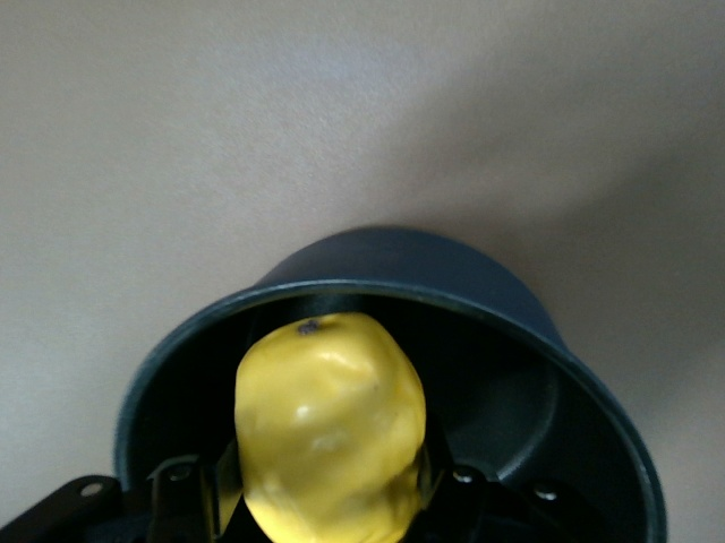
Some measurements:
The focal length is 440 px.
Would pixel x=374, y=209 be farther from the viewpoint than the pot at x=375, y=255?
yes
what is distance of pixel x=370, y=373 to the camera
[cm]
around 11.6 cm
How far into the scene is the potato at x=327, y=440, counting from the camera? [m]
around 0.113 m
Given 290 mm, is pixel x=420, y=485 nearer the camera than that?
yes
